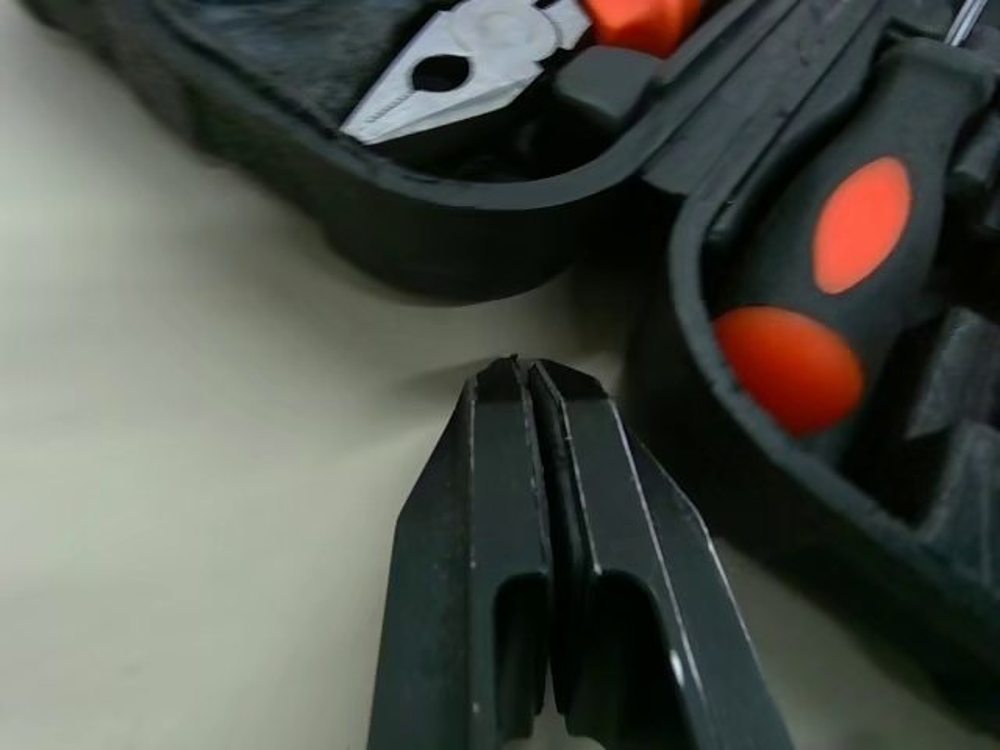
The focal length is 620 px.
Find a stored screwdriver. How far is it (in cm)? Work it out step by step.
Pixel: (828, 280)
Edges: (803, 170), (937, 242)
Size in pixels = sqrt((937 - 803)**2 + (242 - 170)**2) = 152 px
Actual size ~ 2.2 cm
Depth = focal length * actual size / size in pixels = 620 * 2.2 / 152 = 9.0 cm
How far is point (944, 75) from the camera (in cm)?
10.5
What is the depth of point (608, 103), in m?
0.092
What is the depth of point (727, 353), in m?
0.086
